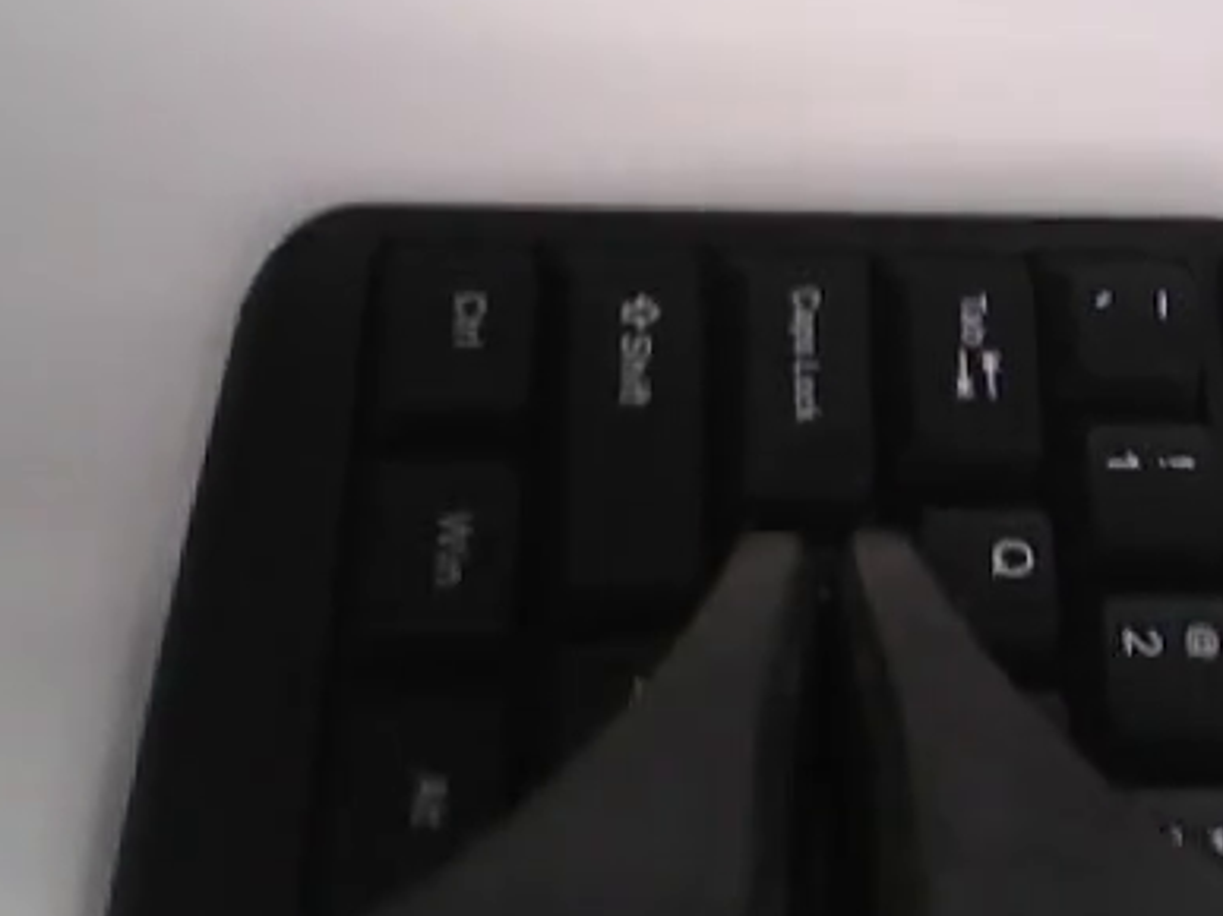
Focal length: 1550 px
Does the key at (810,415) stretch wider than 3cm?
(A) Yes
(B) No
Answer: B
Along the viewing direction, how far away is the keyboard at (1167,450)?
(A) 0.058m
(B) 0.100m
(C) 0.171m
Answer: C
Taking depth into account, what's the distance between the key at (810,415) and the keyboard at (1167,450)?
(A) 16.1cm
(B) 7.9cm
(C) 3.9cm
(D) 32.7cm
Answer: C
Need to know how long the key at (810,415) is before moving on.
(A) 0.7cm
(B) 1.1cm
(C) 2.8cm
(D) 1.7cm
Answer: C
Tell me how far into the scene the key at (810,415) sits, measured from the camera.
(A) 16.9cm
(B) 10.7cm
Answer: A
